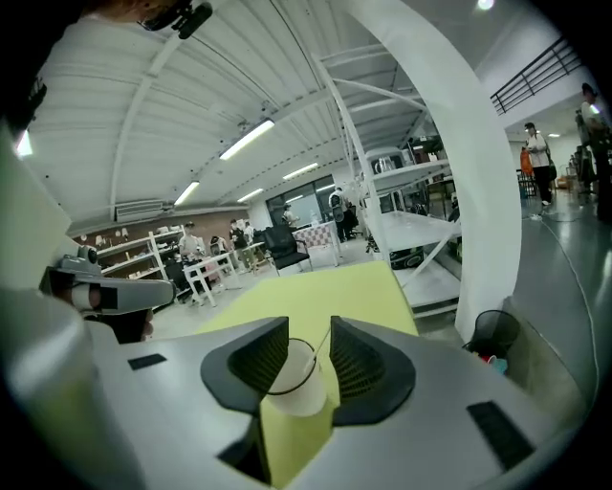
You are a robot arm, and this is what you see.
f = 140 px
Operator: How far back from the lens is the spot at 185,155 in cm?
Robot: 201
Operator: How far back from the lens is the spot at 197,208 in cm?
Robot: 410
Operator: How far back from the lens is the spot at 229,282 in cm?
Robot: 329
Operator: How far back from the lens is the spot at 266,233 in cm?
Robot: 226
